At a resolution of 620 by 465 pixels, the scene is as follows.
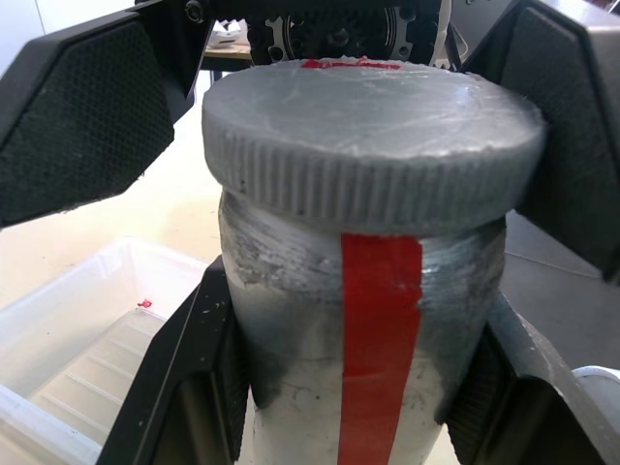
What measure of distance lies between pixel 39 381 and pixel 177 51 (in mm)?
227

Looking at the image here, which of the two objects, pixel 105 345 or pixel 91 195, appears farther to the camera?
pixel 105 345

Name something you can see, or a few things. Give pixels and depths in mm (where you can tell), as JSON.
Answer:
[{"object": "jar", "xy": [373, 330], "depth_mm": 55}, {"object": "clear box", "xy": [78, 339]}]

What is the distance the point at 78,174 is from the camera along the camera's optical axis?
0.063 meters

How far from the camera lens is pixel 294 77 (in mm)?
65

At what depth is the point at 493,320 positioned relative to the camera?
0.065 meters

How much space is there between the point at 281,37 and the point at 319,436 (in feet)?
0.331

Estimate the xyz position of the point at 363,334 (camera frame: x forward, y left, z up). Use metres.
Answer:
(0.056, -0.008, -0.015)

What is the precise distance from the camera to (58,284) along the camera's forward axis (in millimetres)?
261

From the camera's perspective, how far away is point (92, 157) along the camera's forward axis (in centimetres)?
6.4

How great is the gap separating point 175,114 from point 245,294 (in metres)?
0.048

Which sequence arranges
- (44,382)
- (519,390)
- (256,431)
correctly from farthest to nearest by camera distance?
(44,382)
(256,431)
(519,390)

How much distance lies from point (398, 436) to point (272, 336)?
3.0cm

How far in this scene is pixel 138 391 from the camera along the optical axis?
0.058 m

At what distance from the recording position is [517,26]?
0.214 feet

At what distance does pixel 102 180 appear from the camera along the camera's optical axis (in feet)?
0.221

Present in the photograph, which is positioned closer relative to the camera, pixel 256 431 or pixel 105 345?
pixel 256 431

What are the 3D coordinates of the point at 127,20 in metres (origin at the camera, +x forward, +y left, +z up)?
(0.067, 0.032, 0.038)
